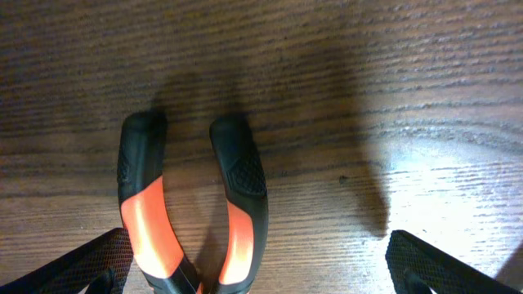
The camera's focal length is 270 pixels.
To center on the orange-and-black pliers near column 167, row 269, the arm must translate left.
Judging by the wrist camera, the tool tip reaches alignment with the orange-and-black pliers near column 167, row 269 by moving down.
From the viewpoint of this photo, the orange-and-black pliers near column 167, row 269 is 10 centimetres away.
